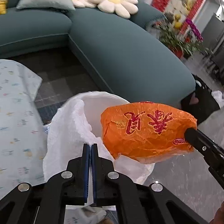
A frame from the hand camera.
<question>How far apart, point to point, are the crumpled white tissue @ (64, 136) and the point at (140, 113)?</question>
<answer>4.0 in</answer>
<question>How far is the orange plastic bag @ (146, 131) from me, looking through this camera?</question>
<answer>6.8 in</answer>
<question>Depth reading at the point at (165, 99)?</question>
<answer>25.6 in</answer>
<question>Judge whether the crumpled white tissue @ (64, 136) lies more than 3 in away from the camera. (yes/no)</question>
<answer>yes</answer>
